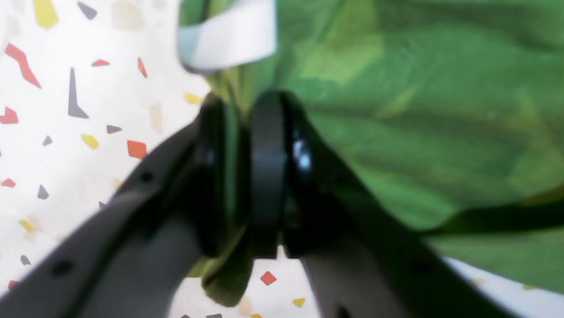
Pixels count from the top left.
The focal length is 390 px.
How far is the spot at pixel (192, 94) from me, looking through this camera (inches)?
About 5.6 inches
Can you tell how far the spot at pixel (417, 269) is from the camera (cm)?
About 6.5 centimeters
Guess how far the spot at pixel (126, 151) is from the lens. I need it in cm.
About 16.2 centimeters
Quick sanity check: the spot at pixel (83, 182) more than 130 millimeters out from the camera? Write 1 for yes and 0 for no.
1
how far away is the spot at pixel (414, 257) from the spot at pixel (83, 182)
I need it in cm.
About 16.0 centimeters
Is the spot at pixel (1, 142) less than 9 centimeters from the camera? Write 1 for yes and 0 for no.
0
